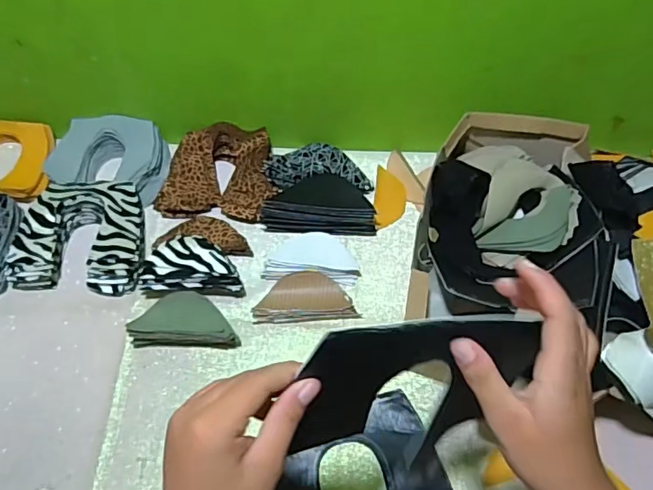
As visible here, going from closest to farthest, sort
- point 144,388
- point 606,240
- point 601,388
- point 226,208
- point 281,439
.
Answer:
point 281,439 → point 601,388 → point 606,240 → point 144,388 → point 226,208

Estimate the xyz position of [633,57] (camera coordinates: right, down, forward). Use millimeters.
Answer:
(358, -218, 611)

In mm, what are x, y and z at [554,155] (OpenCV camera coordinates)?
(298, -117, 683)

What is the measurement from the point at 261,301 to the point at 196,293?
0.079 m

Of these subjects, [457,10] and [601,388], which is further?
[457,10]

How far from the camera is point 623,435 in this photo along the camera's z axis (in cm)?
58.0

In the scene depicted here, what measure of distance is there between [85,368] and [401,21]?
0.544 metres

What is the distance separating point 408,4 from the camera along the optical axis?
1.908 ft

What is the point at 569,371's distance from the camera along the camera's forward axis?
0.297m

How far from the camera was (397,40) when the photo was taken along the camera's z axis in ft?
2.029

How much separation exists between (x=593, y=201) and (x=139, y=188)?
0.573m

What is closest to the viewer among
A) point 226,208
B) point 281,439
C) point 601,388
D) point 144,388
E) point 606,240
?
point 281,439

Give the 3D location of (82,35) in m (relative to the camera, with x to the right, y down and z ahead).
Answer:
(-0.293, -0.251, 0.636)

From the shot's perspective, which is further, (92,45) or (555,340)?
(92,45)

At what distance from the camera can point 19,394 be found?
611 millimetres

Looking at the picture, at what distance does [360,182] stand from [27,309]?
459 mm

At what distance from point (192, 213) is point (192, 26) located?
237 mm

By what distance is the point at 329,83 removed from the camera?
683 mm

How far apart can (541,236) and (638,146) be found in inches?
11.84

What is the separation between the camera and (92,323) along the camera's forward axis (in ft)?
2.144

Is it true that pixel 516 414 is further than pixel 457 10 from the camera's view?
No

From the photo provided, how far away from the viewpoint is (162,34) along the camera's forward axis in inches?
24.96

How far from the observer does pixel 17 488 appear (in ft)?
1.835
